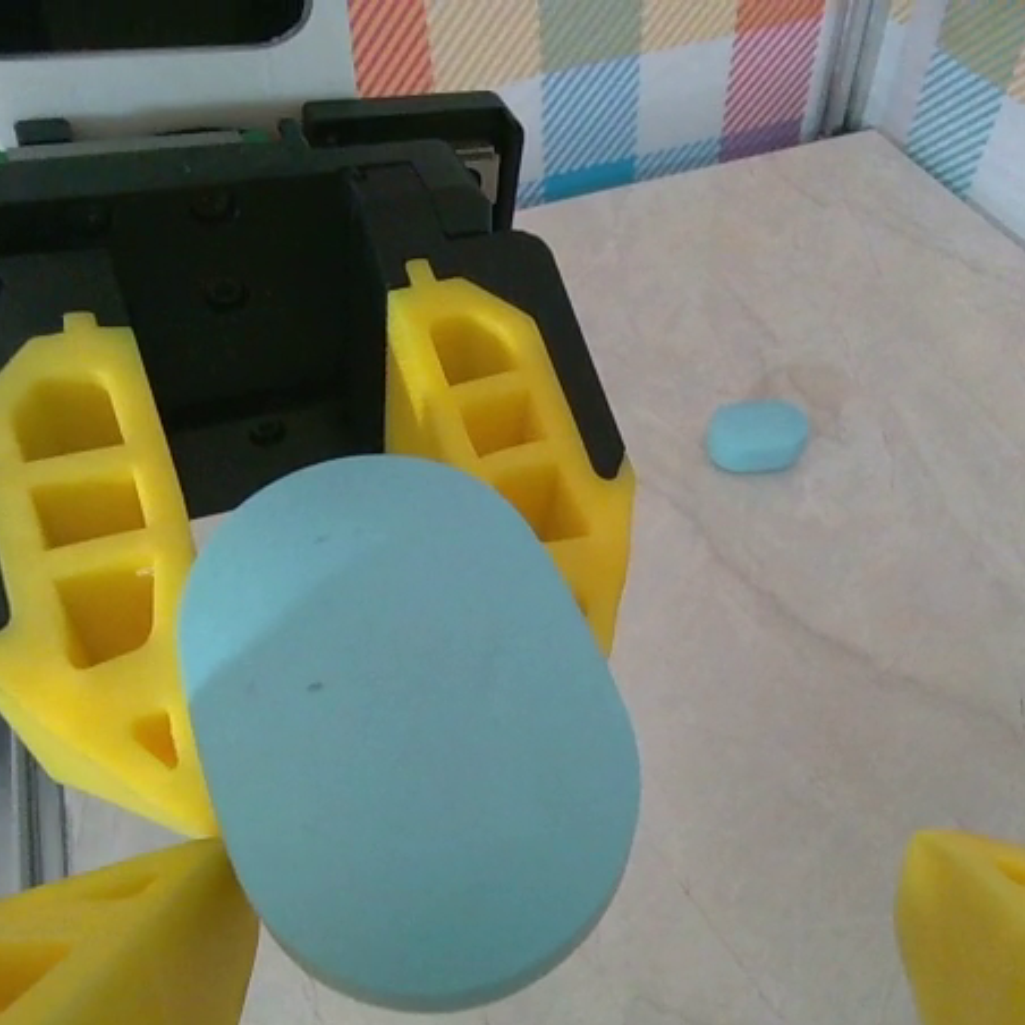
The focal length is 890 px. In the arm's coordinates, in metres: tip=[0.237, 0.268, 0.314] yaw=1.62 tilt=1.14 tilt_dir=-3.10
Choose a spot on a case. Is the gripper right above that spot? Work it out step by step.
Case: at (416, 726)
Spot straight below the gripper: (575, 883)
Error right in the image ≈ -0.015 m
Error up in the image ≈ 0.008 m
Image right, in the arm's axes = (cos(yaw), sin(yaw)) = (cos(1.62), sin(1.62)) = (-0.049, 0.999)
Image up, in the arm's axes = (-sin(yaw), cos(yaw)) = (-0.999, -0.049)
Move = error right × image right + error up × image up = -0.015 × (-0.049, 0.999) + 0.008 × (-0.999, -0.049) = (-0.007, -0.015) m
New position = tip + move = (0.237, 0.268) + (-0.007, -0.015) = (0.230, 0.253) m
Length of the move = √((-0.007)² + (-0.015)²) = 0.017 m
Lined up (within 0.02 m)? 0.017 < 0.02, so yes
